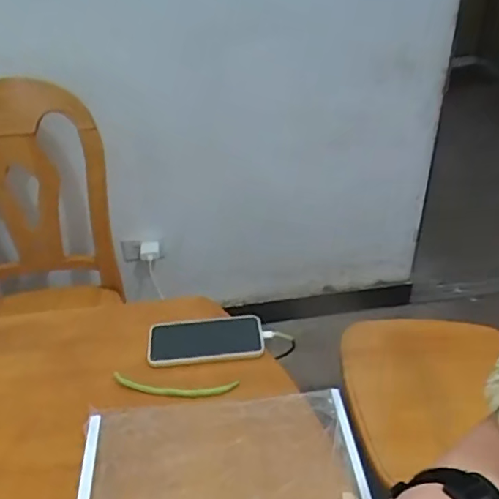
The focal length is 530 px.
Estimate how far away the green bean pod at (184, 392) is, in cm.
70.6
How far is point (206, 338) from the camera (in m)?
0.766
